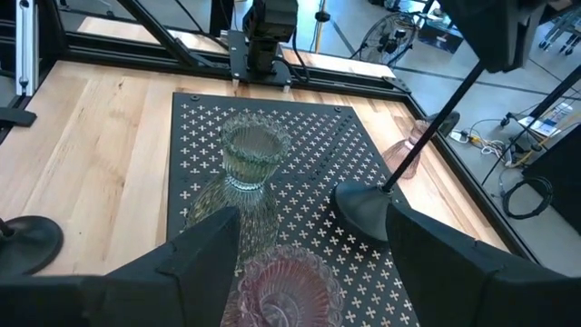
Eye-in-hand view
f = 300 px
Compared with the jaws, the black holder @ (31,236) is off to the left.
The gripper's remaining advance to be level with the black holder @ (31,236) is 15.2cm.
